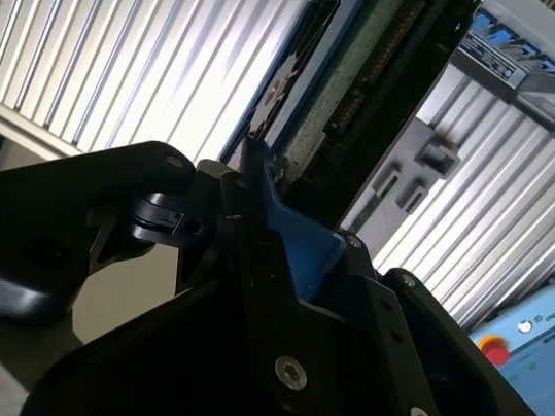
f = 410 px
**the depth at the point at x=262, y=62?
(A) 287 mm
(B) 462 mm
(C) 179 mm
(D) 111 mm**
(B) 462 mm

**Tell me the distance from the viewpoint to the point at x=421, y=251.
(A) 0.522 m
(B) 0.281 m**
(A) 0.522 m

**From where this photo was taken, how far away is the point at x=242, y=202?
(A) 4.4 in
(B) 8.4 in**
(A) 4.4 in

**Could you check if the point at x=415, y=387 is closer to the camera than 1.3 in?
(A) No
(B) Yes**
(A) No

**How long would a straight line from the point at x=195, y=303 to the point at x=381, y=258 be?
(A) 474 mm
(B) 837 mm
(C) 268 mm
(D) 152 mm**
(A) 474 mm

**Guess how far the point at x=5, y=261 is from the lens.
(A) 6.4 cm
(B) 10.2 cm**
(A) 6.4 cm

